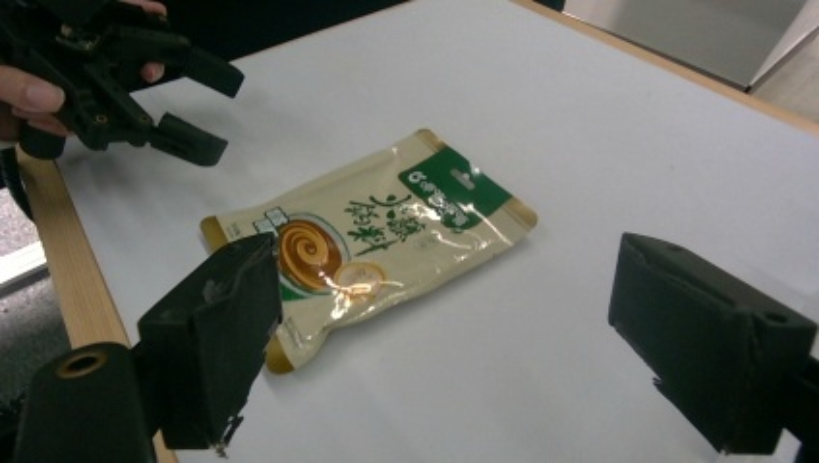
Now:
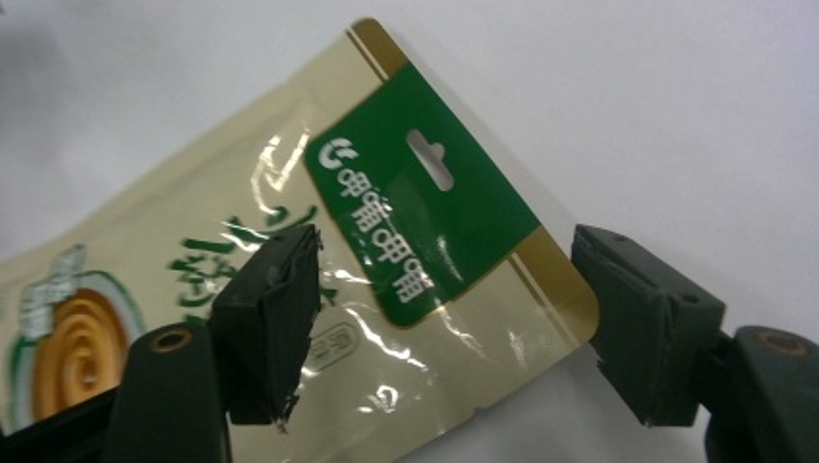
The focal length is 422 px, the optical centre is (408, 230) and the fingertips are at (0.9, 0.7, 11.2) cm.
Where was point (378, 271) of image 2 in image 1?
[444, 216]
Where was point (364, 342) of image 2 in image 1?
[442, 240]
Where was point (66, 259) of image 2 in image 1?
[274, 211]
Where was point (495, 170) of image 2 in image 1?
[492, 182]
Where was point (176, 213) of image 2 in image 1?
[338, 193]
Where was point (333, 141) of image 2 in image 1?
[413, 172]
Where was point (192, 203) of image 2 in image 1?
[346, 191]
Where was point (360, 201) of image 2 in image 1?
[432, 192]
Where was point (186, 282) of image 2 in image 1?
[356, 216]
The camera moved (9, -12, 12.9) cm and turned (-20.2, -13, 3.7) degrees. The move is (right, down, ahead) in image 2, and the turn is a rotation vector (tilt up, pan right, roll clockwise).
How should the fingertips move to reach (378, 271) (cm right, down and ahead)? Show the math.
In image 1: (444, 216)
Lens distortion: small
Corrected for the turn = (444, 216) rotated by (20.2, 13, -3.7) degrees = (546, 47)
Disparity in y = 47 - 271 = -224 px
Pixels from centre = 47 - 230 = -183 px
Depth = (focal length * move down - pixels from centre * move ahead) / disparity = (422 * (-12) - (-183) * 12.9) / (-224) = (-5064 - (-2360.7)) / (-224) = -2703.3 / (-224) = 12.1 cm
Right of the camera = (x - centre x) * depth / focal length = (378 - 408) * 12.1 / 422 = -0.9 cm
Down from the camera = (y - centre y) * depth / focal length = (271 - 230) * 12.1 / 422 = 1.2 cm
Offset = (right, down, depth) - fingertips = (-0.9, 1.2, 12.1) - (0.9, 0.7, 11.2) = (-1.8, 0.5, 0.9) cm
If I closed now, would that point be between the fingertips? maybe
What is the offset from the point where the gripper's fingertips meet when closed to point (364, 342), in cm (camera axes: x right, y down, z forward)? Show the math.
In image 1: (442, 240)
Lens distortion: small
Corrected for the turn = (442, 240) rotated by (20.2, 13, -3.7) degrees = (543, 76)
Disparity in y = 76 - 342 = -266 px
Pixels from centre = 76 - 230 = -154 px
Depth = (focal length * move down - pixels from centre * move ahead) / disparity = (422 * (-12) - (-154) * 12.9) / (-266) = (-5064 - (-1986.6)) / (-266) = -3077.4 / (-266) = 11.6 cm
Right of the camera = (x - centre x) * depth / focal length = (364 - 408) * 11.6 / 422 = -1.2 cm
Down from the camera = (y - centre y) * depth / focal length = (342 - 230) * 11.6 / 422 = 3.1 cm
Offset = (right, down, depth) - fingertips = (-1.2, 3.1, 11.6) - (0.9, 0.7, 11.2) = (-2.1, 2.4, 0.4) cm
If I closed now, would that point be between the fingertips? no
